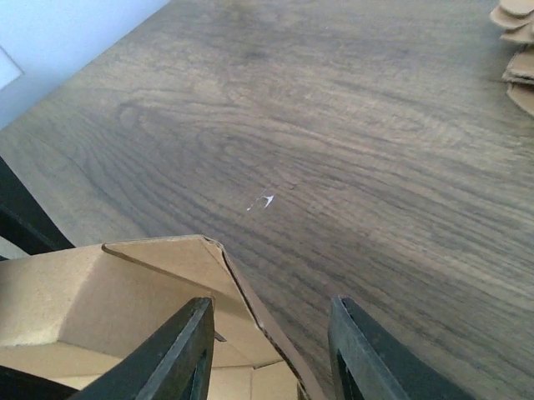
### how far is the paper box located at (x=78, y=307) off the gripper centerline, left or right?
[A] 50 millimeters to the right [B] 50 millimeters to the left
B

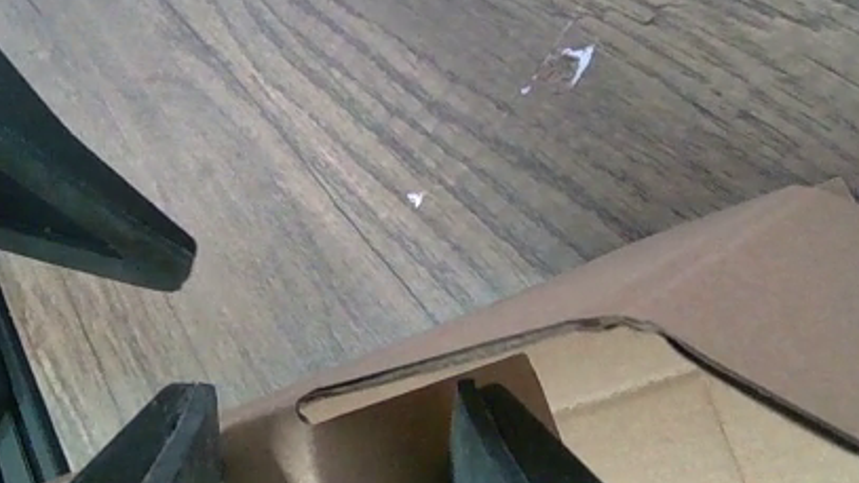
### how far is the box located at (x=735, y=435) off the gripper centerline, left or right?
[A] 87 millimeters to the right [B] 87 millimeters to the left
A

